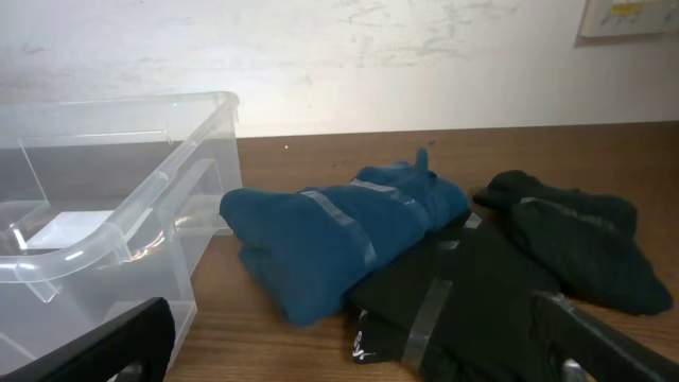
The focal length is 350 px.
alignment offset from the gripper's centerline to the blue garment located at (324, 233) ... Left by 0.010 m, then down by 0.070 m
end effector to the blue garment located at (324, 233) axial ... 0.155 m
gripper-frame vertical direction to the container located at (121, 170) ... Down
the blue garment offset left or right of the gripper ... Left by 0.010 m
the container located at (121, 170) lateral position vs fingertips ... Left by 0.258 m
